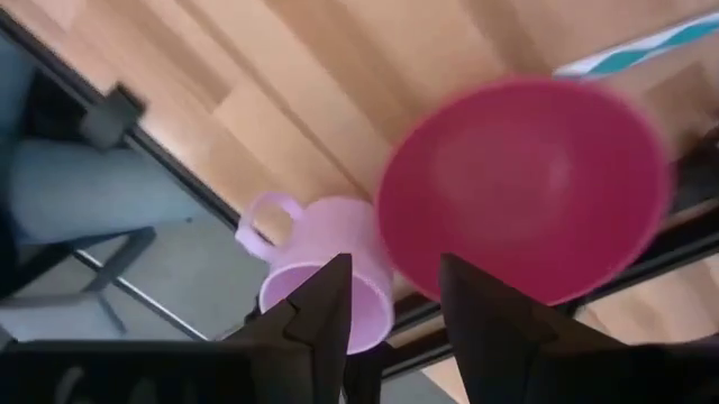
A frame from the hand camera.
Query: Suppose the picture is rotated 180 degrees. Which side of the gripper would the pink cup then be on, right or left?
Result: Right
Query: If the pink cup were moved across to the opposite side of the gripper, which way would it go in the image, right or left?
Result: Right
